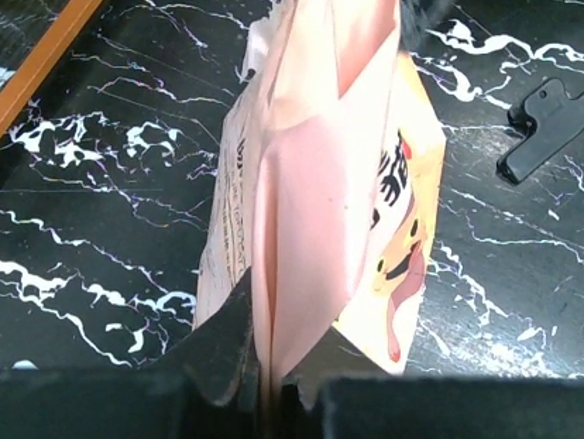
i need the depth for the spot at [126, 67]
17 in
So how far away from us is the spot at [62, 86] in this picture?
17 in
which one closer to camera, the spot at [131, 40] or the spot at [351, 194]?
the spot at [351, 194]
